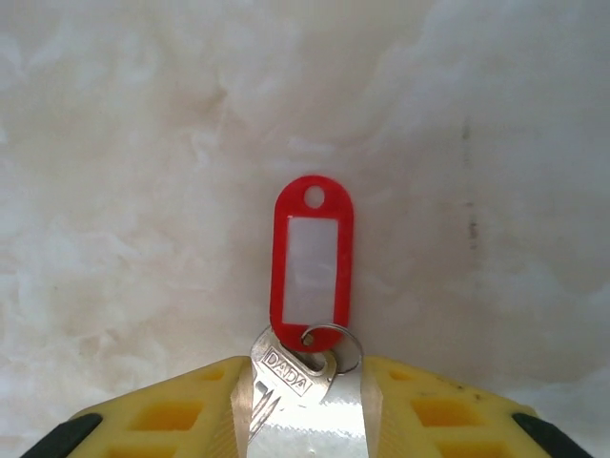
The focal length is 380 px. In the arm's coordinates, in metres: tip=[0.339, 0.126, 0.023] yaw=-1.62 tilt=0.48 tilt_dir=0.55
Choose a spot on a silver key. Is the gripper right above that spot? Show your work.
Silver key: pixel (290, 374)
Spot straight below the gripper: (319, 356)
Offset right in the picture ≈ -0.010 m
Offset up in the picture ≈ -0.007 m
Picture right, in the arm's axes = (cos(yaw), sin(yaw)) = (cos(-1.62), sin(-1.62)) = (-0.049, -0.999)
Picture up, in the arm's axes = (-sin(yaw), cos(yaw)) = (0.999, -0.049)
Move = offset right × picture right + offset up × picture up = -0.010 × (-0.049, -0.999) + (-0.007) × (0.999, -0.049) = (-0.007, 0.010) m
Goal = tip + move = (0.339, 0.126) + (-0.007, 0.010) = (0.332, 0.136) m
Distance to move = √((-0.007)² + 0.010²) = 0.012 m
Lined up (within 0.02 m)? 0.012 < 0.02, so yes
